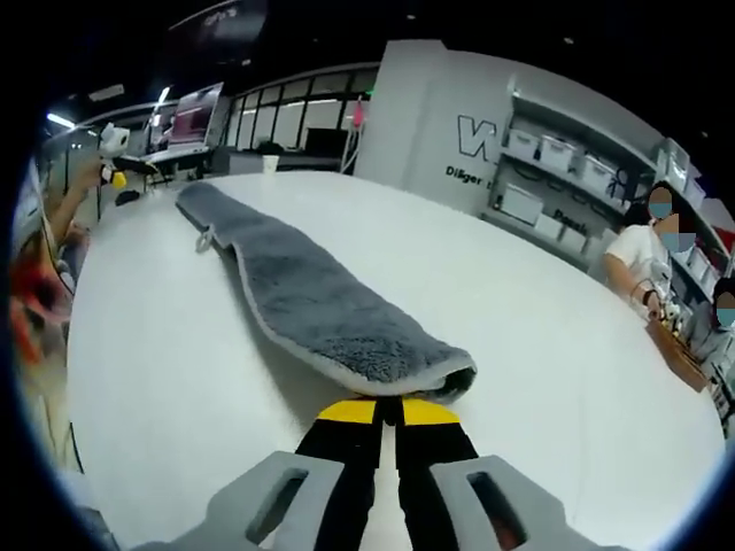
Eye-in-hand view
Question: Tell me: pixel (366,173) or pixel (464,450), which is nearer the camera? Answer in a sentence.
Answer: Depth-wise, of pixel (366,173) and pixel (464,450), the nearer is pixel (464,450).

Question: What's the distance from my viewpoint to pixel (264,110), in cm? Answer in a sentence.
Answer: In camera coordinates, pixel (264,110) has a depth of 409.9 centimeters.

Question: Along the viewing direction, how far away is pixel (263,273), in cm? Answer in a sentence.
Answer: The distance between the lens and pixel (263,273) is 20.5 centimeters.

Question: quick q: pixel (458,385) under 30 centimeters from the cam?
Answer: yes

